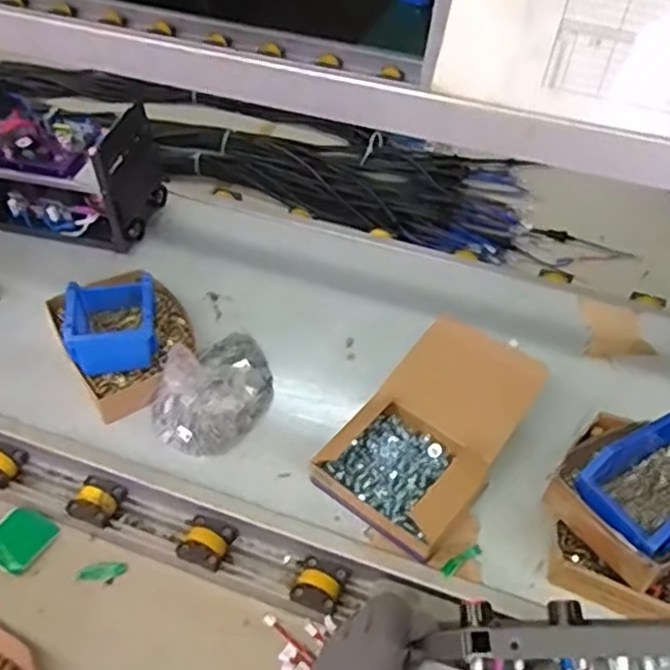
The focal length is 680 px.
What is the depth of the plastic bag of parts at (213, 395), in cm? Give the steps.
Endpoints: (222, 338), (222, 453)
True size: about 14.6 cm
Apparent size = 453 - 338 = 115 px
Distance = focal length * true size / apparent size = 680 * 14.6 / 115 = 86.3 cm
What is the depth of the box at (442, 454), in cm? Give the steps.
Endpoints: (505, 343), (367, 524)
True size: about 27.4 cm
Apparent size = sqrt((505 - 367)^2 + (524 - 343)^2) = 228 px
Distance = focal length * true size / apparent size = 680 * 27.4 / 228 = 81.7 cm
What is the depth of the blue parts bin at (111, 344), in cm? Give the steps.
Endpoints: (149, 275), (85, 375)
True size: about 15.4 cm
Apparent size = sqrt((149 - 85)^2 + (375 - 275)^2) = 119 px
Distance = focal length * true size / apparent size = 680 * 15.4 / 119 = 88.0 cm
